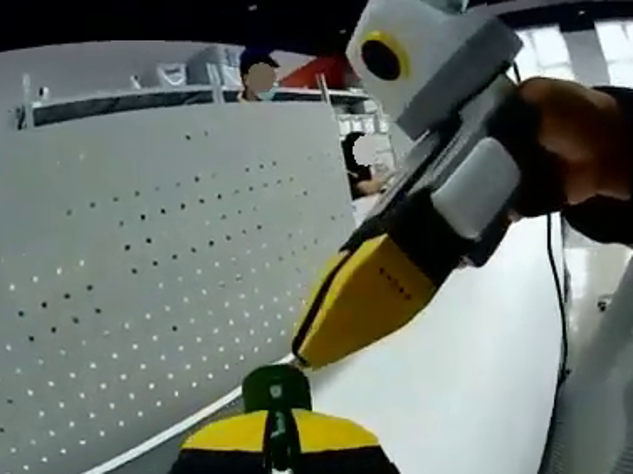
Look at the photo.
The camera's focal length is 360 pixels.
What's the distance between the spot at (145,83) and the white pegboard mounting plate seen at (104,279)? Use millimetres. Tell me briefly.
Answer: Roughly 2683 mm in a straight line.
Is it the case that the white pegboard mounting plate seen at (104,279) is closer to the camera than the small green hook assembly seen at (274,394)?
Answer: No
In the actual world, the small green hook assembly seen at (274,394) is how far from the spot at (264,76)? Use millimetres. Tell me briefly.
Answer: Approximately 2078 mm.
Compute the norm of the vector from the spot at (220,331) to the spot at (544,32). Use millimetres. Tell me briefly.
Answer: Estimated: 6239 mm.
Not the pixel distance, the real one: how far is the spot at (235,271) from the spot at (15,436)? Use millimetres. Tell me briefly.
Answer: Around 330 mm, point to point.
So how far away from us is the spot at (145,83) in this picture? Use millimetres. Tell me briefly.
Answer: Approximately 2386 mm.
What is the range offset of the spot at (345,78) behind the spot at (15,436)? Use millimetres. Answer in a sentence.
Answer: The spot at (345,78) is farther by 4738 mm.
